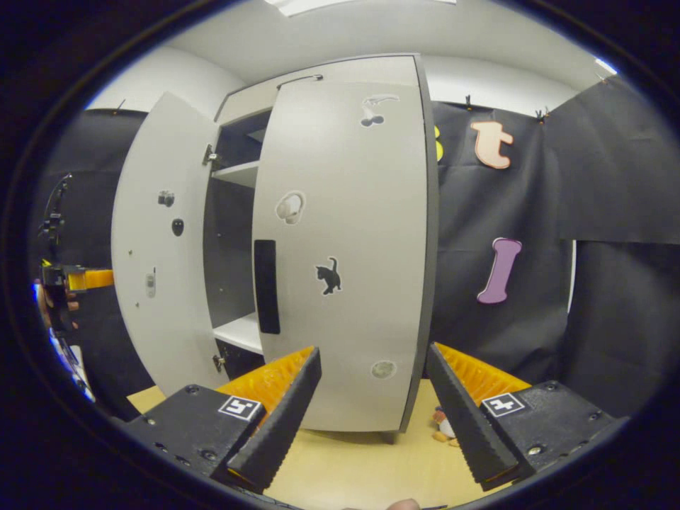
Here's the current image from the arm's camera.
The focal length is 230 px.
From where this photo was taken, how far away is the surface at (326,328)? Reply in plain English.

Around 0.352 m.

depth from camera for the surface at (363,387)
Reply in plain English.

Close to 0.347 m.

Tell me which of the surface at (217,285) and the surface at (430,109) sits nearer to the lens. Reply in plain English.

Pretty sure it's the surface at (430,109).

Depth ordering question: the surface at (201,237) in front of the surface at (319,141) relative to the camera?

no

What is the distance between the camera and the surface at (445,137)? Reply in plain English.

I'd say 0.765 m.

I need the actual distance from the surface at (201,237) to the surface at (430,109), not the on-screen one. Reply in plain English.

Around 0.564 m.

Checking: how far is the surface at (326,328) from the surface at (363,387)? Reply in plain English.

0.152 m or so.

